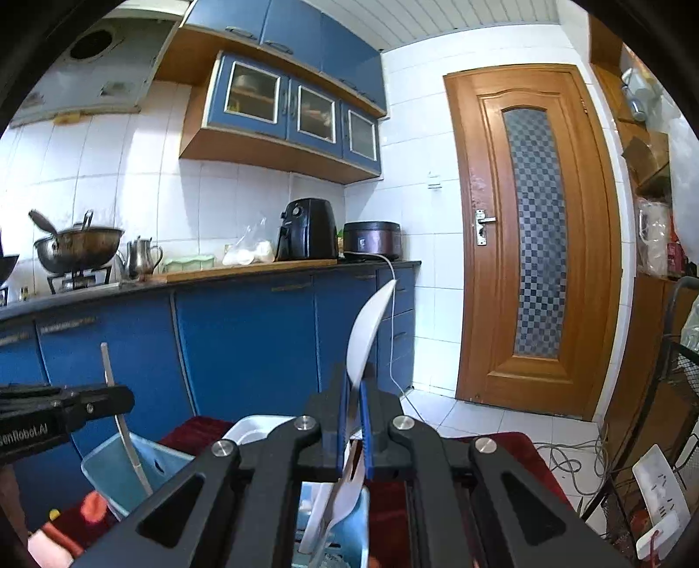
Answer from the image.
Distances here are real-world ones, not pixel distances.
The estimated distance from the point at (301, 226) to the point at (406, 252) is 69 centimetres.
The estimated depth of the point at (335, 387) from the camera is 10 centimetres.
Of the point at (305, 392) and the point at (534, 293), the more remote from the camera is the point at (534, 293).
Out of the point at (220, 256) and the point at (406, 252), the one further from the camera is the point at (406, 252).
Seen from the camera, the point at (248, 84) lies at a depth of 77 centimetres.
